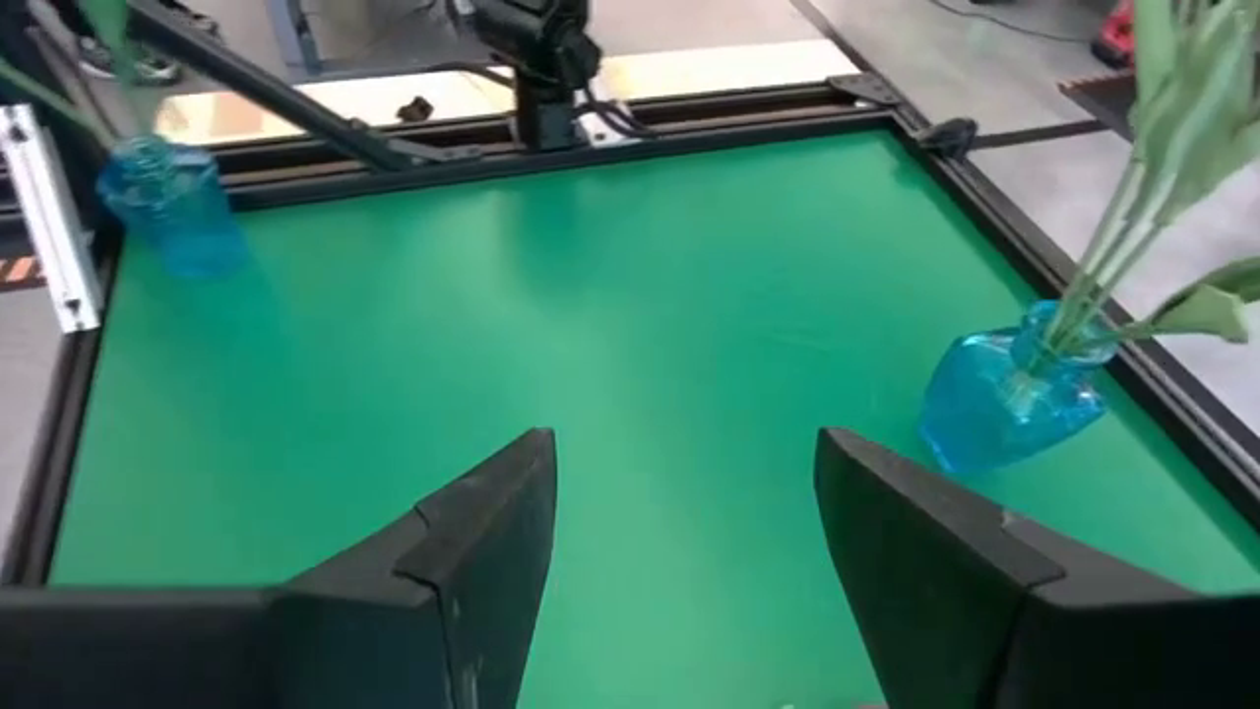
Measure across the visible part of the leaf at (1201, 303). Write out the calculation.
Real size ≈ 1.7 cm
Edges: (1198, 332), (1203, 285)
Size in pixels = √((1203 − 1198)² + (332 − 285)²) = 47 px
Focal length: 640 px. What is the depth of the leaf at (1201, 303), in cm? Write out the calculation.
Depth = focal length × real size / size in pixels = 640 × 1.7 / 47 = 23.1 cm
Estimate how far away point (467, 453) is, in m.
0.415
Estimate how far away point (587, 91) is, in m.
0.593
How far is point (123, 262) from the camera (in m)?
0.490
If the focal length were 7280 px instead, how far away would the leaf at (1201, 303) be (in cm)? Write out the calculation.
Depth = focal length × real size / size in pixels = 7280 × 1.7 / 47 = 263.3 cm
